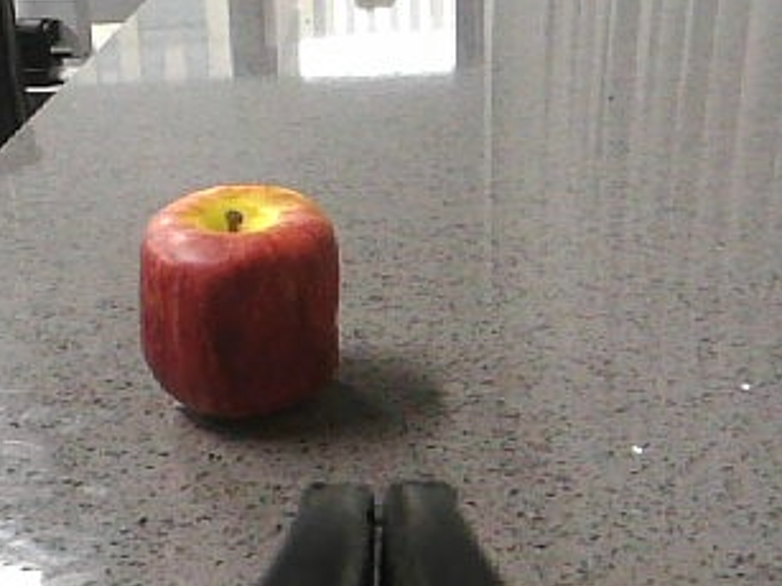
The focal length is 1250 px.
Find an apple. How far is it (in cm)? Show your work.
Location: (243, 304)
Edges: (239, 184), (239, 419)
Size in the image = 419 − 184 = 235 px
True size ≈ 7.7 cm
Distance = focal length × true size / size in the image = 1250 × 7.7 / 235 = 41.0 cm
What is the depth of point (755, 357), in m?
0.43
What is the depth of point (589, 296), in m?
0.49
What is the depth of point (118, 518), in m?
0.36
